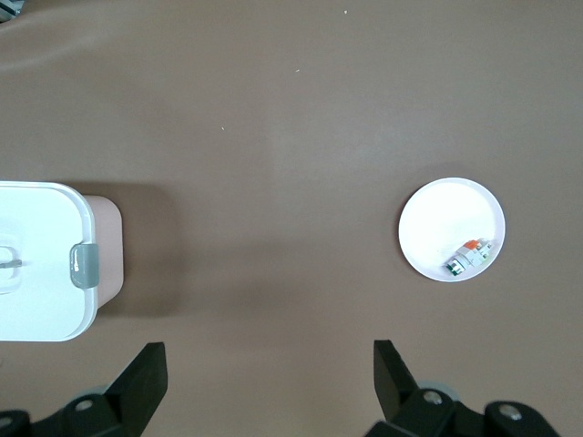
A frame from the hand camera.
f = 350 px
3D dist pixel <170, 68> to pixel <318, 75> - 264 mm.
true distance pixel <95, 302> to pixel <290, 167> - 380 mm.
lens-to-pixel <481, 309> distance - 645 mm.
